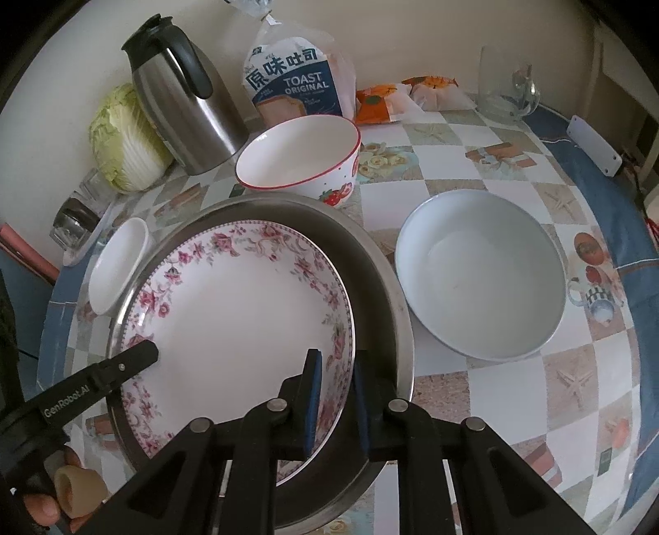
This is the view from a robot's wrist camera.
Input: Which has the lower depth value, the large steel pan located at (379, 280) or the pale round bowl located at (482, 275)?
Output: The large steel pan is closer to the camera.
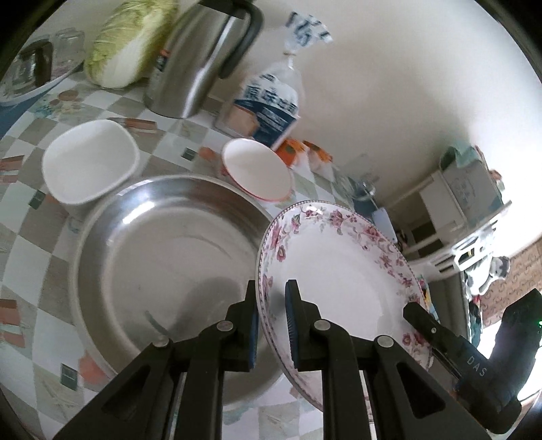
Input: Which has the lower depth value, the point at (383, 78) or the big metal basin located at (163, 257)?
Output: The big metal basin located at (163, 257) is closer to the camera.
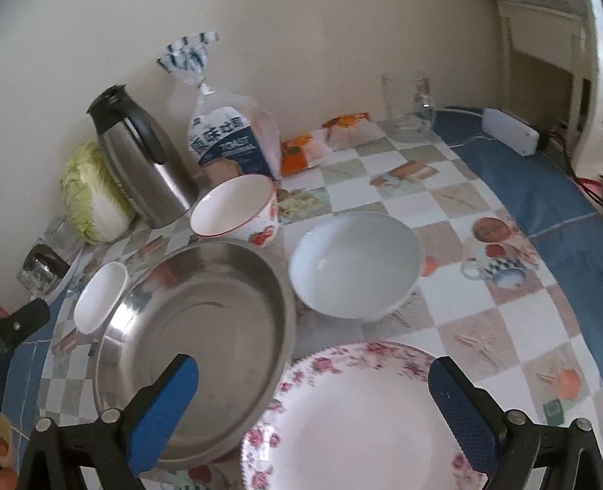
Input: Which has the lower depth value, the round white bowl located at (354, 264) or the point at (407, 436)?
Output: The point at (407, 436) is closer to the camera.
